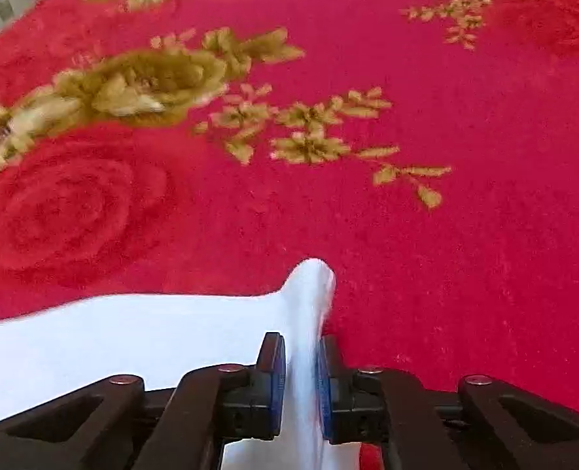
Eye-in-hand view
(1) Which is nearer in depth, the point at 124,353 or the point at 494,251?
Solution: point at 124,353
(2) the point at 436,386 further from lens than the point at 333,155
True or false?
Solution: False.
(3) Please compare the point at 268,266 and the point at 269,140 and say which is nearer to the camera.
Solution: point at 268,266
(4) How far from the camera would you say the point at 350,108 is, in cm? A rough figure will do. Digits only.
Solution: 36
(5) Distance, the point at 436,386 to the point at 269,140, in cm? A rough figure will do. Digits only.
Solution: 21
